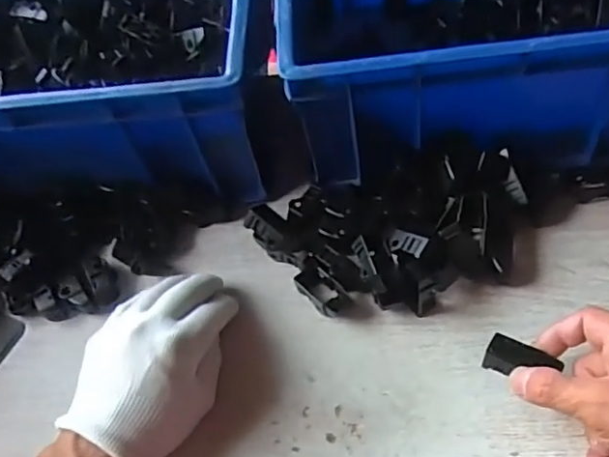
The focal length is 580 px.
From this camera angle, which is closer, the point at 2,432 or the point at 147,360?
the point at 147,360

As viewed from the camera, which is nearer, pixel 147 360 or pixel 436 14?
pixel 147 360

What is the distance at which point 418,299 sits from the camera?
1.344ft

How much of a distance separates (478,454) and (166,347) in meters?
0.219

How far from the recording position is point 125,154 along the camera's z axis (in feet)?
1.578

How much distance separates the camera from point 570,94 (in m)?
0.444

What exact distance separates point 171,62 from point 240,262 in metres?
0.200

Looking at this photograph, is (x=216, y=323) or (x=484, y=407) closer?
(x=484, y=407)

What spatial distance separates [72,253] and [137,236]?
5.3 cm

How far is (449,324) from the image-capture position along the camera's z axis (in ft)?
1.390

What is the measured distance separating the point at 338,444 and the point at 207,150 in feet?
0.809

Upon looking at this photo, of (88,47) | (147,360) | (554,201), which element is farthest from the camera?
(88,47)

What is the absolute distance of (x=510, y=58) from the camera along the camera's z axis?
16.10 inches

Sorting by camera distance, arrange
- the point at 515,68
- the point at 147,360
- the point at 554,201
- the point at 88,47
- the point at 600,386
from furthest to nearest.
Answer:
1. the point at 88,47
2. the point at 554,201
3. the point at 515,68
4. the point at 147,360
5. the point at 600,386

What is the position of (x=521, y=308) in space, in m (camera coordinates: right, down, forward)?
(0.166, 0.062, 0.421)

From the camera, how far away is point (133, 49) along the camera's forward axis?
0.571m

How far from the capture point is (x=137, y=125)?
0.464 meters

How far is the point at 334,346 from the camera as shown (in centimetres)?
42.7

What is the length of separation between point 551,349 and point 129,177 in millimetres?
349

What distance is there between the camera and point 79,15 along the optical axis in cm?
60.2

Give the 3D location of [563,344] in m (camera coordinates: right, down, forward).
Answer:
(0.171, 0.077, 0.357)

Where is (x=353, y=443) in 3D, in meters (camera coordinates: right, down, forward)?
(0.034, 0.150, 0.378)

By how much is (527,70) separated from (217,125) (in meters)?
0.225
